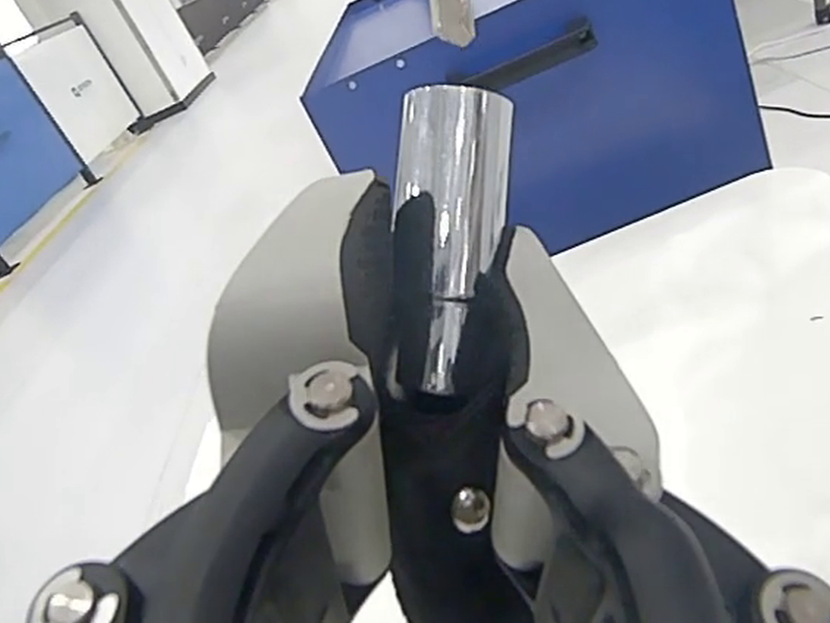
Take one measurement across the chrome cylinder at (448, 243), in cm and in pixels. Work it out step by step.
True span ≈ 5.0 cm
Endpoints: (440, 388), (458, 87)
Span in pixels = √((458 − 440)² + (388 − 87)²) = 302 px
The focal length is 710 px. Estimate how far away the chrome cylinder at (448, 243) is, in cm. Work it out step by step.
Distance = focal length × true span ÷ span in pixels = 710 × 5.0 ÷ 302 = 11.8 cm
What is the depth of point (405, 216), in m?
0.117
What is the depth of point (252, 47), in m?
6.836
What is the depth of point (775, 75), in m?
2.239
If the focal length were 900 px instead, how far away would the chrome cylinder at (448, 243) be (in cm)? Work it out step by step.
Distance = focal length × true span ÷ span in pixels = 900 × 5.0 ÷ 302 = 14.9 cm
